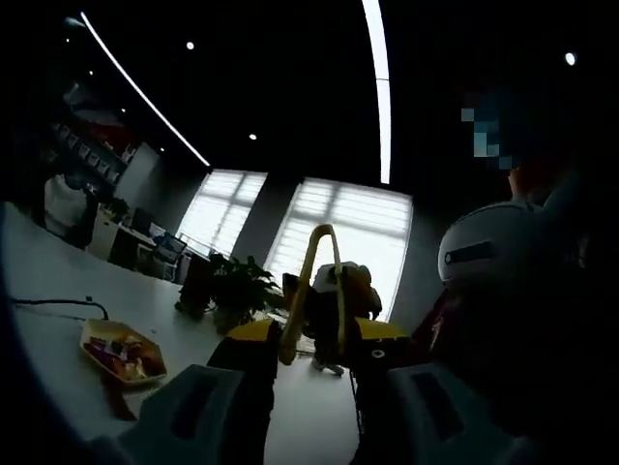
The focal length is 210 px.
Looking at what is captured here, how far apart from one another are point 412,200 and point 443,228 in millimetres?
573

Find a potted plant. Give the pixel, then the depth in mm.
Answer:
(237,286), 852 mm

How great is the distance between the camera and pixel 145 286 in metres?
0.687

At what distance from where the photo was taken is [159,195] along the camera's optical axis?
3.821 m

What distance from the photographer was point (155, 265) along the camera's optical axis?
1968mm

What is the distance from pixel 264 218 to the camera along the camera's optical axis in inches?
115.72

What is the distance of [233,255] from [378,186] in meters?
2.331

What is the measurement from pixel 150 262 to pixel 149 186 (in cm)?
271.3

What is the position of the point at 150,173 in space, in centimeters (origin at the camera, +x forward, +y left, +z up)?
(347.0, 387.1, 131.9)

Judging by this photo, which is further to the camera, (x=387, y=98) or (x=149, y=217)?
(x=149, y=217)

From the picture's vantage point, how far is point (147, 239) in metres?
2.144

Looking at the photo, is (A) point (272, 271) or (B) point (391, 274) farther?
(A) point (272, 271)

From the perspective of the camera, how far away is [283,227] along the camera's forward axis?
2.847m

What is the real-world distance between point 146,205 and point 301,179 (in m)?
3.742

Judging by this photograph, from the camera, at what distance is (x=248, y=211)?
10.350 ft

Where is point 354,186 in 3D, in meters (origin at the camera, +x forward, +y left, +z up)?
(2.847, -0.563, 0.628)

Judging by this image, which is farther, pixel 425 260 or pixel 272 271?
pixel 272 271

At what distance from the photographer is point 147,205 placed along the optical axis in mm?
3523
